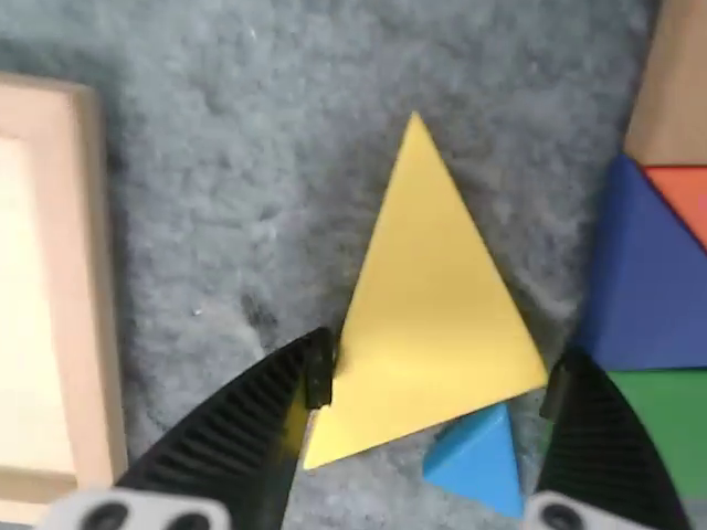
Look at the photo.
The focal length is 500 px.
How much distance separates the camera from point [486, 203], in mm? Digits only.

105

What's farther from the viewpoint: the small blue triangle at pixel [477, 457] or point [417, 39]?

small blue triangle at pixel [477, 457]

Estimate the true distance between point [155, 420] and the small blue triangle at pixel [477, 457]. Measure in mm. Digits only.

88

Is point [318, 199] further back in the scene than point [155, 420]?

no

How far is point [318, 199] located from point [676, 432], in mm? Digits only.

103

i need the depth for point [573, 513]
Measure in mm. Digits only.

72

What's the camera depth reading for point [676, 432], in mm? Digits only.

121

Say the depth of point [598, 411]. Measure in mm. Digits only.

94

